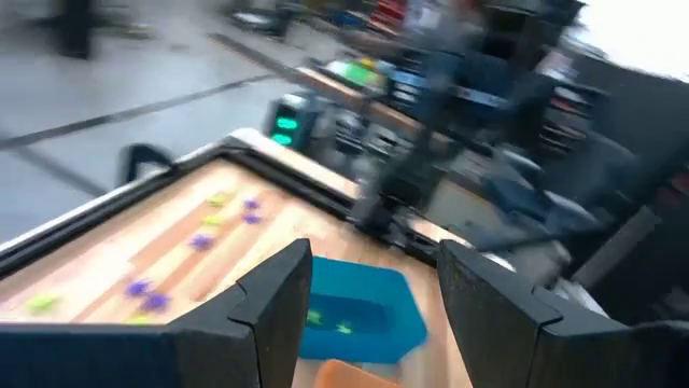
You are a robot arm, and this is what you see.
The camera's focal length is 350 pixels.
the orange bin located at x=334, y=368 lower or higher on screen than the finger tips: lower
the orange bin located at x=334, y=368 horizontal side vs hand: left
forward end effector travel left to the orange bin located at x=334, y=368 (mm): 195
